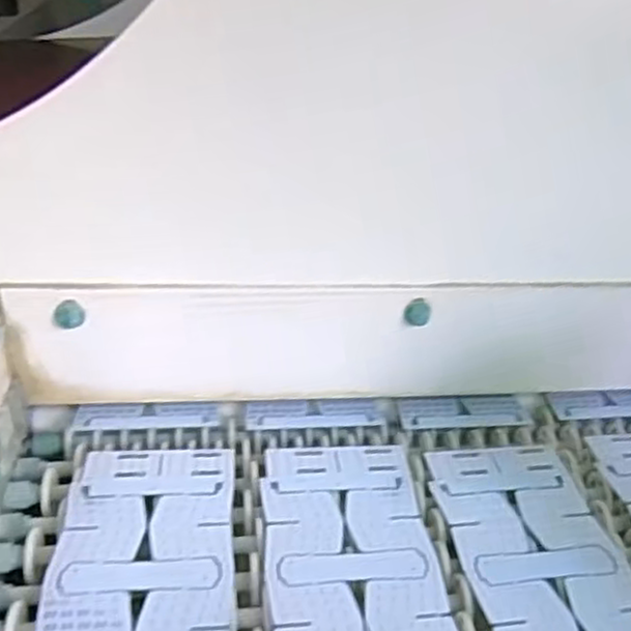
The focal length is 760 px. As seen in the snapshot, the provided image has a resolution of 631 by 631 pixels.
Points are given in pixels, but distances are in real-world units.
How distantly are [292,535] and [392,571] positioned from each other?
8.2 cm

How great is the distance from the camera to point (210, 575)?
0.547 meters

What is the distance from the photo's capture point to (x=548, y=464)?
2.231 ft

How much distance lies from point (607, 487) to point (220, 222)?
16.93 inches

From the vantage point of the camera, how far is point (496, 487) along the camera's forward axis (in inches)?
25.45

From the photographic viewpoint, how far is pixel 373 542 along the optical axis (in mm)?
585

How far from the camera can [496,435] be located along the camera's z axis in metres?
0.731

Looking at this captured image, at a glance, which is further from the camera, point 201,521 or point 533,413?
point 533,413

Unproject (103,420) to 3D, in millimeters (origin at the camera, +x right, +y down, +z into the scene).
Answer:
(-197, 98, 714)

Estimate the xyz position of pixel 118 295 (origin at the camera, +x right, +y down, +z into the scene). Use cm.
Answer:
(-17.6, -1.7, 68.9)

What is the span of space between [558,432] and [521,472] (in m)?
0.098

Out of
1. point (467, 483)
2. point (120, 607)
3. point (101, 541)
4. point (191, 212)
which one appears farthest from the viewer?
point (191, 212)

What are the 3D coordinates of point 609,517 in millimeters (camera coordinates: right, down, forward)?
(249, 171, 627)

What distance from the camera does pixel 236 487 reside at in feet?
2.099

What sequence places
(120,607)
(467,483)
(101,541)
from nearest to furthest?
(120,607) → (101,541) → (467,483)

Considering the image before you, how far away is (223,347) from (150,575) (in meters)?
0.251

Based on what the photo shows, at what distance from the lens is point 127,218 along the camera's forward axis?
707 mm

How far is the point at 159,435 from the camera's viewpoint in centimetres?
71.1

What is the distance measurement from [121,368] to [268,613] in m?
0.288

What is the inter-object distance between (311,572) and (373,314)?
299 millimetres

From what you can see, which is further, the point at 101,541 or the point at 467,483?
the point at 467,483

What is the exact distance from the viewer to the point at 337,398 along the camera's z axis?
751 mm

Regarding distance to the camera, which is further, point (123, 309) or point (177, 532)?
point (123, 309)
